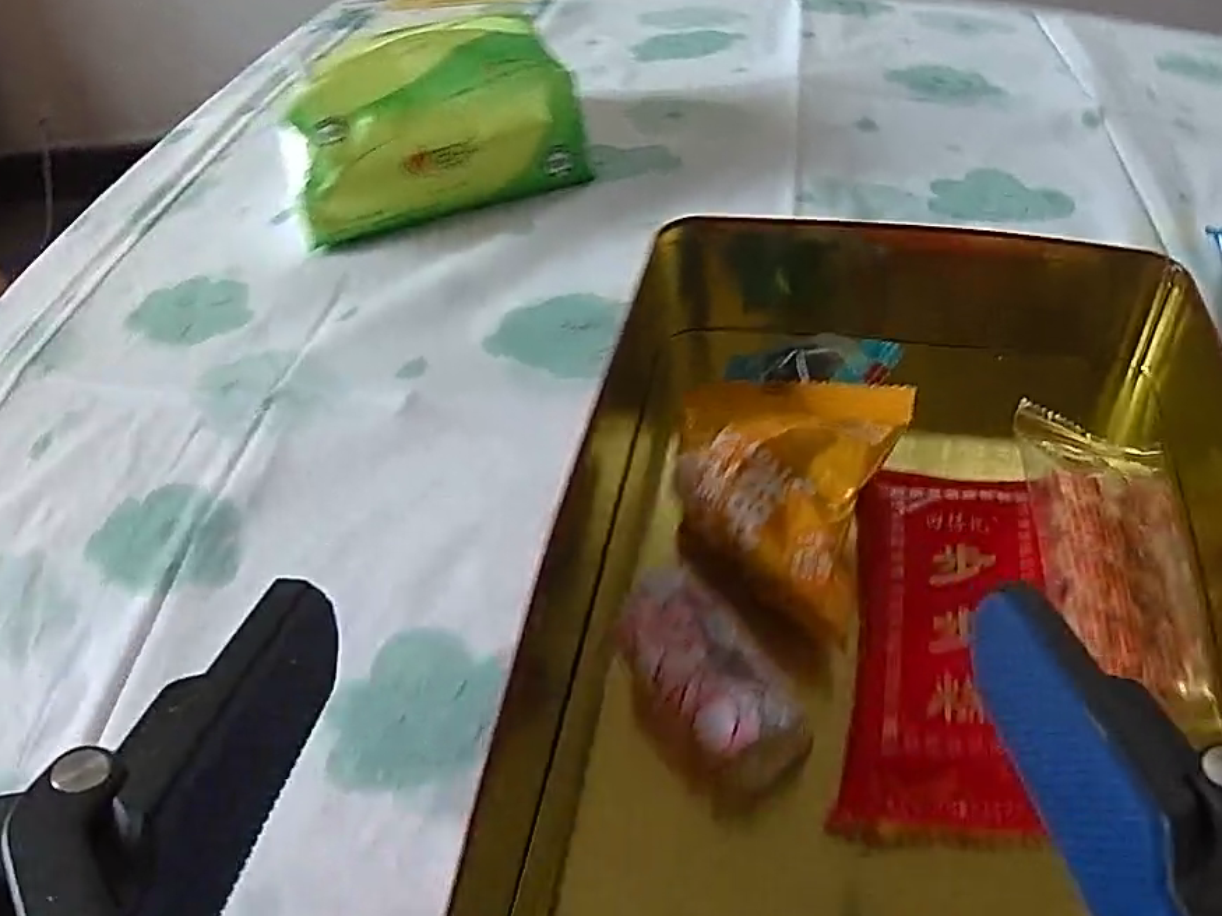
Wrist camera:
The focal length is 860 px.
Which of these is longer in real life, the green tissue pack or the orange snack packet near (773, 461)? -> The green tissue pack
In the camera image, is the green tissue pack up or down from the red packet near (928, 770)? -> Up
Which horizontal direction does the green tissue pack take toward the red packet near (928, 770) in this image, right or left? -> Right
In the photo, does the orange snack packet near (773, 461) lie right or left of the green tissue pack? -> Right
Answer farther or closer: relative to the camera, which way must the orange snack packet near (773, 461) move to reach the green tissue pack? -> Farther
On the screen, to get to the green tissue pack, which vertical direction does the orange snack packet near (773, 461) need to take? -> Up
